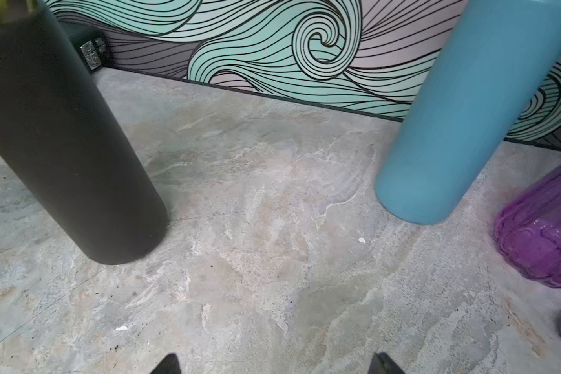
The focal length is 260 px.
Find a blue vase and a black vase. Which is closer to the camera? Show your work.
Blue vase: pixel (513, 31), depth ≈ 19.2 cm
Black vase: pixel (10, 70), depth ≈ 15.6 cm
Compare the depths: 15.6 < 19.2
Closer: black vase
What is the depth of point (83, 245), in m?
0.28
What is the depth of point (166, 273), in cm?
29.9
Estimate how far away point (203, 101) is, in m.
0.51
